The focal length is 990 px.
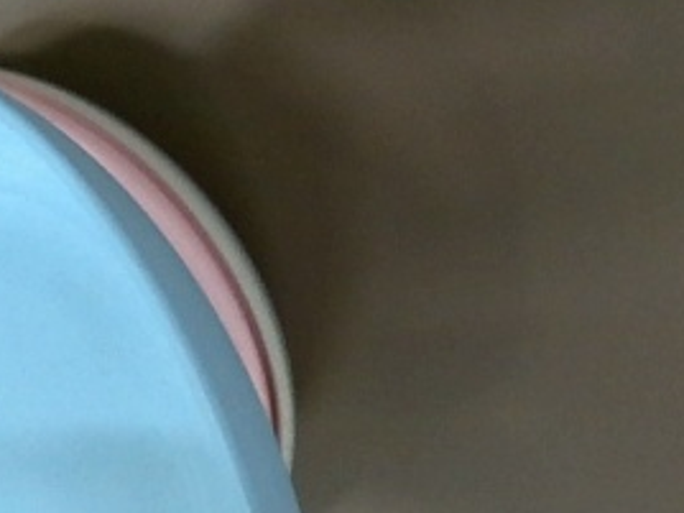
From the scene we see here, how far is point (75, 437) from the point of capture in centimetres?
20.7

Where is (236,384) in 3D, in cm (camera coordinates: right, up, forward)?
(-1.5, -1.8, 14.1)

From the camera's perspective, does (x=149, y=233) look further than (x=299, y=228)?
No

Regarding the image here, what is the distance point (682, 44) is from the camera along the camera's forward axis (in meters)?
0.23

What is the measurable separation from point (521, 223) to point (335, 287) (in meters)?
0.06

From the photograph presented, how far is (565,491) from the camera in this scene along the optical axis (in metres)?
0.29

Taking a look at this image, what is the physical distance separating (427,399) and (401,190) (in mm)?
68

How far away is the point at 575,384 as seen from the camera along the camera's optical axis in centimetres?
27.4

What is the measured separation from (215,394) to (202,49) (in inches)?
6.33

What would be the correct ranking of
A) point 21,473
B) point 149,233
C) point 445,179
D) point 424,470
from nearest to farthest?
point 149,233, point 21,473, point 445,179, point 424,470

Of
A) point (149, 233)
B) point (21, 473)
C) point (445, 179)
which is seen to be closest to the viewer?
point (149, 233)

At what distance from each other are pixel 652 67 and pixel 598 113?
0.02m

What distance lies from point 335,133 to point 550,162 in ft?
0.19

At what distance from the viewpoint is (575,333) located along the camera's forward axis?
0.877 ft

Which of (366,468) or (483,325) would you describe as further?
(366,468)

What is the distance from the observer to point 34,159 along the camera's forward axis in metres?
0.18

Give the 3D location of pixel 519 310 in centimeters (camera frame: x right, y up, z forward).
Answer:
(4.9, -1.5, 27.2)

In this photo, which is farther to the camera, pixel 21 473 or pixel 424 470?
pixel 424 470

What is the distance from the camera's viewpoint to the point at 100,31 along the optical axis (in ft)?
0.95

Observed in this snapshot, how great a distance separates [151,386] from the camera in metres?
0.19

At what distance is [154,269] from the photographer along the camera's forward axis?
0.14 metres

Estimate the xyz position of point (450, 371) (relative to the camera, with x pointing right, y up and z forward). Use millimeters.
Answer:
(32, -34, 290)

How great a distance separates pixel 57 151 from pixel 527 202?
142mm
